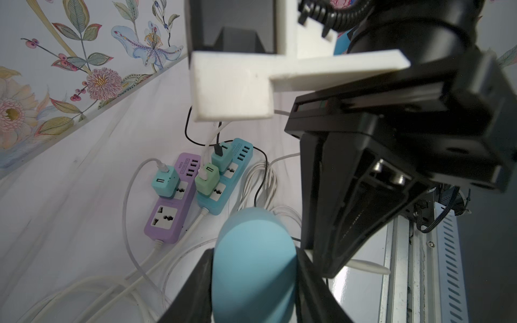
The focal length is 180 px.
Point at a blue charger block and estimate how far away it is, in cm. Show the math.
Location: (254, 265)
Opposite edges: (212, 264), (296, 267)
Size in the image = √((296 - 212)² + (267 - 264)²) = 84 px
Actual size ≈ 3.6 cm
Distance from the camera = focal length × actual size / size in the image = 180 × 3.6 / 84 = 7.7 cm
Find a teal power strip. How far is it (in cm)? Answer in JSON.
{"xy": [216, 201], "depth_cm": 32.8}
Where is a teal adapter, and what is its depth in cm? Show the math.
Location: (166, 182)
Opposite edges: (155, 176), (177, 186)
Size in the image = √((177 - 155)² + (186 - 176)²) = 24 px
Actual size ≈ 4.0 cm
Distance from the camera = focal length × actual size / size in the image = 180 × 4.0 / 24 = 30.0 cm
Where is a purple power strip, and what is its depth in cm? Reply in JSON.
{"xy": [164, 225], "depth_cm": 29.8}
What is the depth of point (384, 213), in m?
0.103
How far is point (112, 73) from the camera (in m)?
0.496
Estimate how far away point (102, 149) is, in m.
0.405
